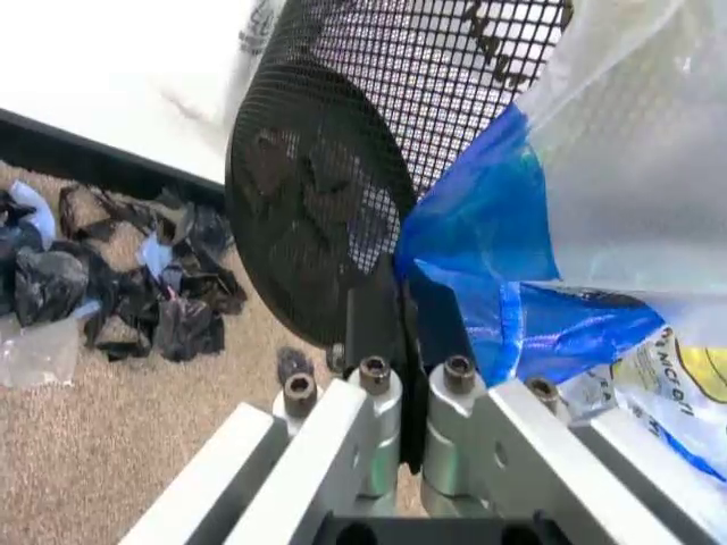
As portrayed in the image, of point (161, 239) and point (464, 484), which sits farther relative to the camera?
point (161, 239)

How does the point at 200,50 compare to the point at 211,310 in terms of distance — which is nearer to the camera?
the point at 200,50

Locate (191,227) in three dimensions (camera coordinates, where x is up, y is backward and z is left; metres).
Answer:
(0.047, -0.485, 0.227)

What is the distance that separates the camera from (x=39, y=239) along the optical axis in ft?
1.164

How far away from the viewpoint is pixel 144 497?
33.8 cm

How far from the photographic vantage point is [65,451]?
0.314 meters

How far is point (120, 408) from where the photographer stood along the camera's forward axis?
355mm

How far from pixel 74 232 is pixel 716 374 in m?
0.935

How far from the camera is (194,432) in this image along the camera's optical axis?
0.392m

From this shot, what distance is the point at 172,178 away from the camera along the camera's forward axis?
0.464 meters

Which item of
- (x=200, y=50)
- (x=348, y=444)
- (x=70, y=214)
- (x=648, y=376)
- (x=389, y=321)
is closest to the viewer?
(x=348, y=444)

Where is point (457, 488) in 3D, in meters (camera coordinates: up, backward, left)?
(-0.041, -0.094, -0.025)

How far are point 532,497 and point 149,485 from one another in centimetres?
38.1

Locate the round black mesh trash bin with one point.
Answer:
(329, 193)

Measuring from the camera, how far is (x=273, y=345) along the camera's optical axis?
1.669 ft

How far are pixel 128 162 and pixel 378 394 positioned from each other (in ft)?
1.490

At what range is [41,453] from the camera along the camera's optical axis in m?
0.304

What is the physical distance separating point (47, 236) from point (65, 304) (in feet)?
0.201
